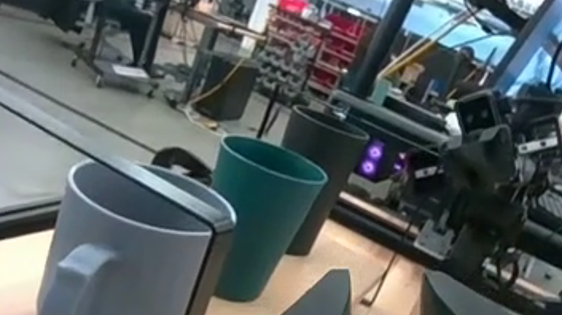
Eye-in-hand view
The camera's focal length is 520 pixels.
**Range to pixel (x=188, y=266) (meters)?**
About 0.257 m from the camera.

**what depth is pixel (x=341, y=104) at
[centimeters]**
It's about 121.0 cm away.

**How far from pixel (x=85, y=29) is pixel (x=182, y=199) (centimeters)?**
Close to 544.3 cm.

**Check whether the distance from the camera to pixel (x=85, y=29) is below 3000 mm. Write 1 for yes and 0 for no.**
0

